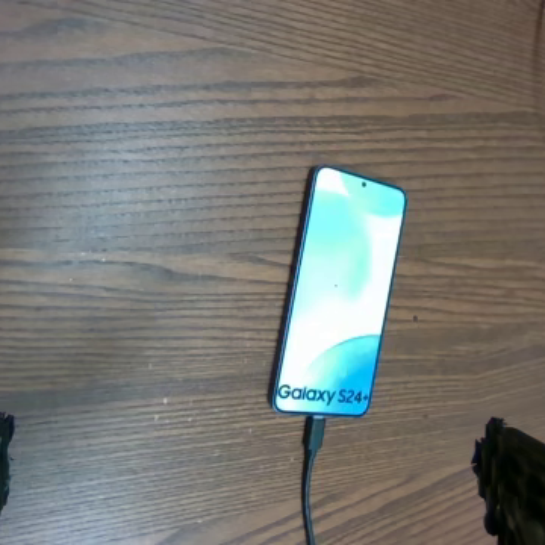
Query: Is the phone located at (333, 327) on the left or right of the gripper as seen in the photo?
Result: right
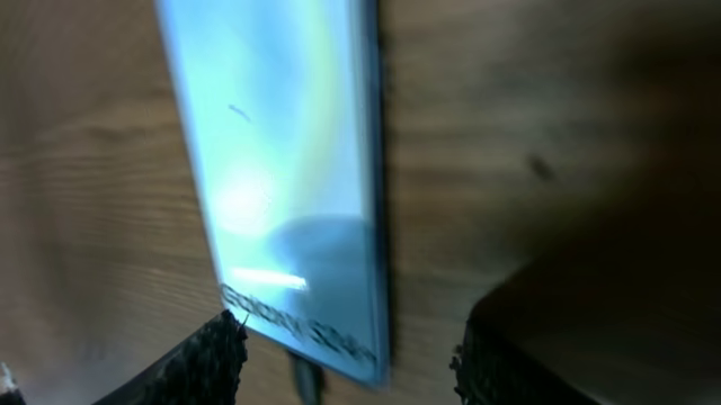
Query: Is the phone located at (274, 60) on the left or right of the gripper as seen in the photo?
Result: left
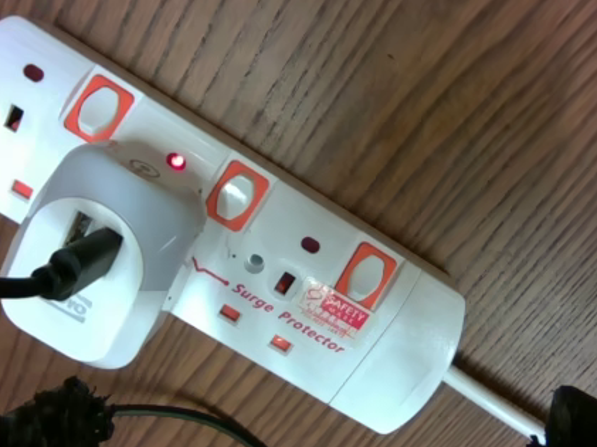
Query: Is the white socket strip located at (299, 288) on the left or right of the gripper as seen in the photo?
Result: left
